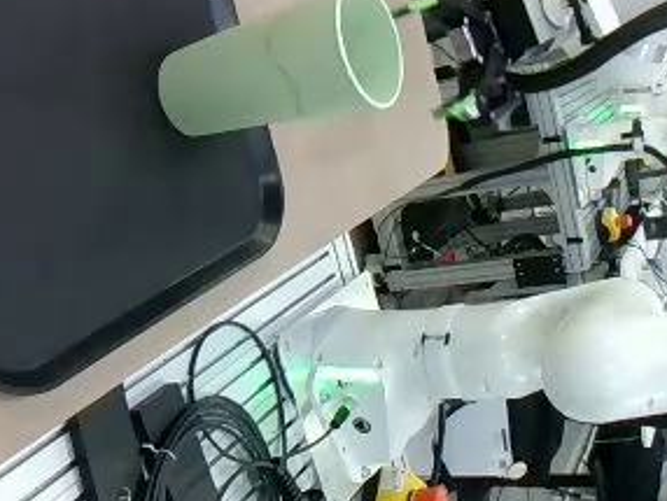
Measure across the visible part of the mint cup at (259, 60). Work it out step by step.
Real size ≈ 17.4 cm
Opposite edges: (158, 76), (401, 39)
Size in pixels = √((401 - 158)² + (76 - 39)²) = 246 px
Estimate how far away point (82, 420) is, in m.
0.678
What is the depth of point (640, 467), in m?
2.895
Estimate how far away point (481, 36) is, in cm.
70.5
